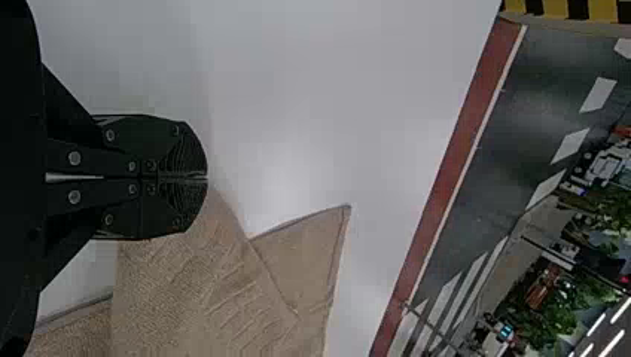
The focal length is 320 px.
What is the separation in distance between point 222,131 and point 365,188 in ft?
0.69

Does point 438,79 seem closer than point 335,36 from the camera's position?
No

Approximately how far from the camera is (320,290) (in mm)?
415

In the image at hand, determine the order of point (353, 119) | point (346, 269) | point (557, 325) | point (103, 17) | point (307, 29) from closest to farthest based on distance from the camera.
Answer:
point (103, 17)
point (307, 29)
point (353, 119)
point (346, 269)
point (557, 325)

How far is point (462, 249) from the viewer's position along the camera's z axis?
4.17 meters

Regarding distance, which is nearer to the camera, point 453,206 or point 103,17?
point 103,17

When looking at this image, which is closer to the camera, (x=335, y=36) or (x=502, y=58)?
(x=335, y=36)

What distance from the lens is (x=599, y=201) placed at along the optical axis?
7.20 metres

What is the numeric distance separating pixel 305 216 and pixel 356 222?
96 mm

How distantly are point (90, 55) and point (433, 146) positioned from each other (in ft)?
1.36

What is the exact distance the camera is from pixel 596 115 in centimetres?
636.2

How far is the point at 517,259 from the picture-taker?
788.7 cm

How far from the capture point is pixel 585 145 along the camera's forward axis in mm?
7306

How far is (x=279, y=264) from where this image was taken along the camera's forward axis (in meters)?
0.35

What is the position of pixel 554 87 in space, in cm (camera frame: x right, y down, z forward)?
(273.5, -103.6, 365.6)

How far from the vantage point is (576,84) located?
13.985 feet

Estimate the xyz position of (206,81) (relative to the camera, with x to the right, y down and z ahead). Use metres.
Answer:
(-0.076, -0.067, 0.223)

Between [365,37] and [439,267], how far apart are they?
13.212ft

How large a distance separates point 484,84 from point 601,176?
24.343 feet

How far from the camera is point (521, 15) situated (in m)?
1.73

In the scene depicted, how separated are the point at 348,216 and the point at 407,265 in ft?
9.57

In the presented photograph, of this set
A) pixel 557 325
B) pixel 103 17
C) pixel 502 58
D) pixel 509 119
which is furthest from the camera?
pixel 557 325

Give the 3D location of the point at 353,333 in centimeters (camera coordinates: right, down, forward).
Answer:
(7.0, 29.2, 59.7)
